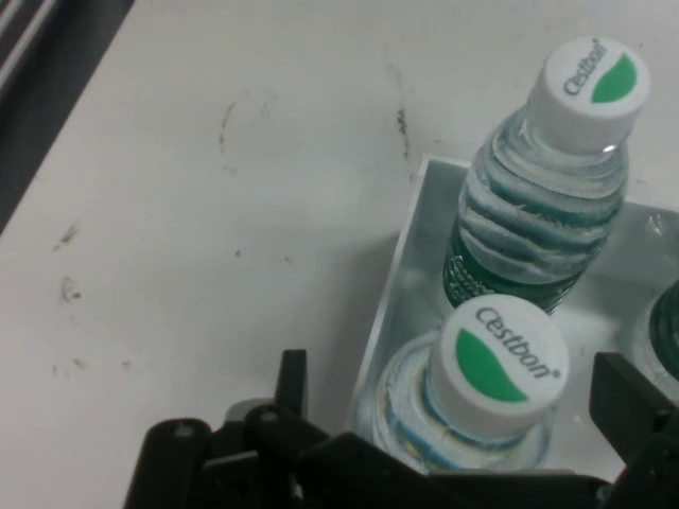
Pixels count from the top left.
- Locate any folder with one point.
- I can't tell, because I don't see any folder.
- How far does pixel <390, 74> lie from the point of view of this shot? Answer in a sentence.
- Pixel <390, 74> appears at a camera distance of 17.6 inches.
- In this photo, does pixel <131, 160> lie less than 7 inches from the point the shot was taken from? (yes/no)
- no
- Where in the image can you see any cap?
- <589, 80>
